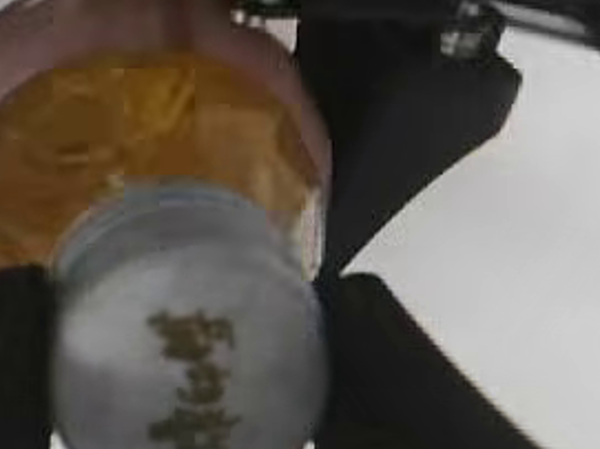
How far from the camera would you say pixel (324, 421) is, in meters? It's 0.111 m away.
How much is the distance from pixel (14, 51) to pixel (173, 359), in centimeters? Close to 5.4 cm.
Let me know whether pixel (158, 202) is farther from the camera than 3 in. yes
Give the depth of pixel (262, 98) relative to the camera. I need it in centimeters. 14.0 cm from the camera.
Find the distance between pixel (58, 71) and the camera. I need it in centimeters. 13.3 cm from the camera.
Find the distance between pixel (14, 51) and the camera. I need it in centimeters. Somewhere near 13.8 cm.
